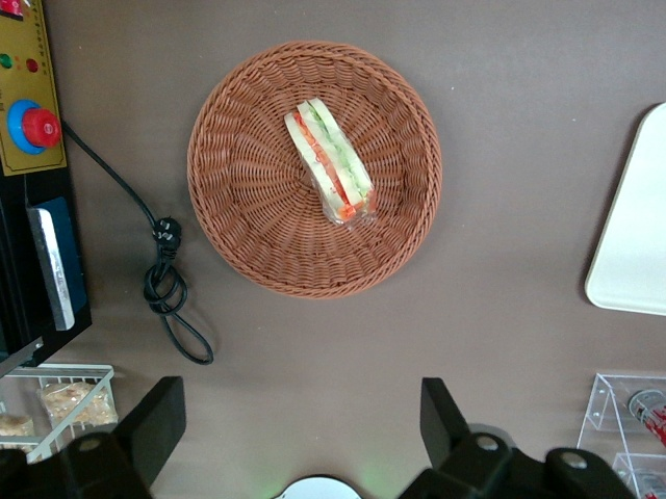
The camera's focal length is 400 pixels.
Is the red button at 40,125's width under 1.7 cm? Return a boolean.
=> false
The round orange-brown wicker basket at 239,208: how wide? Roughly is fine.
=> roughly 29 cm
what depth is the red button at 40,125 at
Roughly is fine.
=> roughly 44 cm
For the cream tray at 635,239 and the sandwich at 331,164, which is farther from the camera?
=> the cream tray
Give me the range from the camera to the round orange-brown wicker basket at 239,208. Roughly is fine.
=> roughly 52 cm
